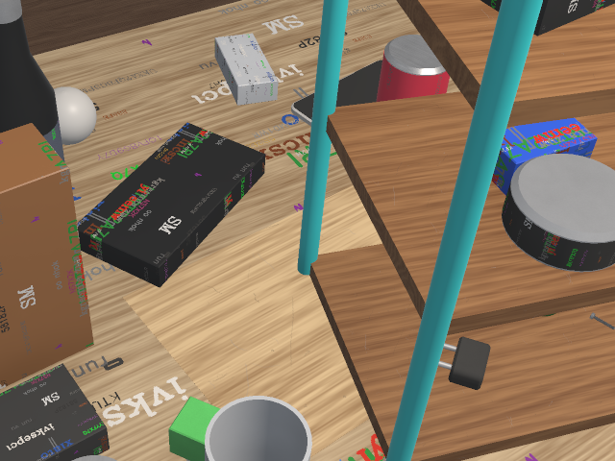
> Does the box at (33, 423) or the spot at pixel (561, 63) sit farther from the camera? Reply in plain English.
Of the pair the box at (33, 423) and the spot at pixel (561, 63), the one farther out is the box at (33, 423).
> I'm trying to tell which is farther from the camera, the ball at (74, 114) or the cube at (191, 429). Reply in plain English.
Of the ball at (74, 114) and the cube at (191, 429), the one sitting further away is the ball.
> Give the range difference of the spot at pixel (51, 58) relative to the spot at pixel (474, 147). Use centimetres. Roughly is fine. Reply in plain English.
The depth of the spot at pixel (51, 58) minus the depth of the spot at pixel (474, 147) comes out to 57 centimeters.
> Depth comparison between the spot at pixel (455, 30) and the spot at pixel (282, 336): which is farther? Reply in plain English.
Of the spot at pixel (455, 30) and the spot at pixel (282, 336), the one sitting further away is the spot at pixel (282, 336).
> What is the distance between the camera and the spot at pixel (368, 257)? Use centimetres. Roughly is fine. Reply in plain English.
The distance between the lens and the spot at pixel (368, 257) is 80 centimeters.
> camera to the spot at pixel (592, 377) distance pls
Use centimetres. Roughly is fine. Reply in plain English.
The estimated depth of the spot at pixel (592, 377) from the camera is 73 centimeters.
